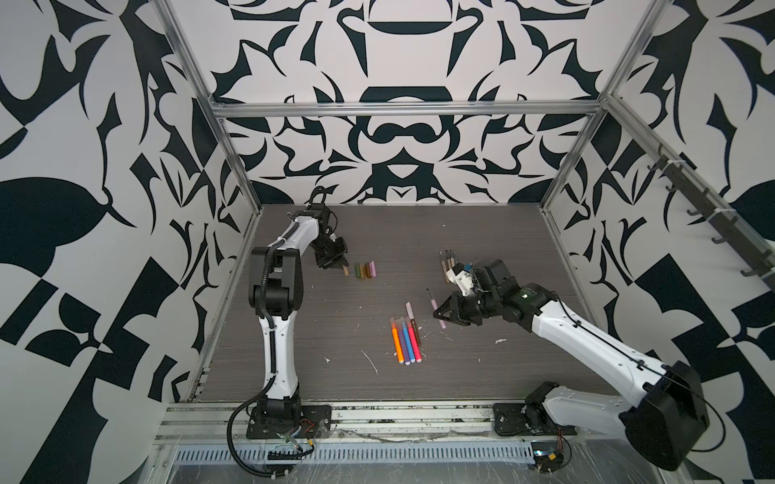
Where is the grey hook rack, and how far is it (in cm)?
(721, 220), 59.6 cm
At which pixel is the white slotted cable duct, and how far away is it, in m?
(482, 452), 0.713 m
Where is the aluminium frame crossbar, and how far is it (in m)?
(350, 108), 0.972 m
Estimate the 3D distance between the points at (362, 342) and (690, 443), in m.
0.684
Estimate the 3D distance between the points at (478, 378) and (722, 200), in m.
0.658
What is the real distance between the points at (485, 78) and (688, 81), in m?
0.460
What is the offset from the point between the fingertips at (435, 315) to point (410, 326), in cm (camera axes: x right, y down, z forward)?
-5.5, 6.6, 12.6
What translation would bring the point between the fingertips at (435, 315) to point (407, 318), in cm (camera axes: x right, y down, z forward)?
-6.2, 4.6, 14.5
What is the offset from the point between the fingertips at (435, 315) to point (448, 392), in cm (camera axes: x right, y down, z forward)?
3.6, 20.6, 2.1
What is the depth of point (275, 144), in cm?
106.3
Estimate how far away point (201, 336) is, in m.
0.924
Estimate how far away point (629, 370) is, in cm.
43.7
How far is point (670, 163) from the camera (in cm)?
69.4
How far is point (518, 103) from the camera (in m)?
0.957
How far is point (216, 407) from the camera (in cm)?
78.4
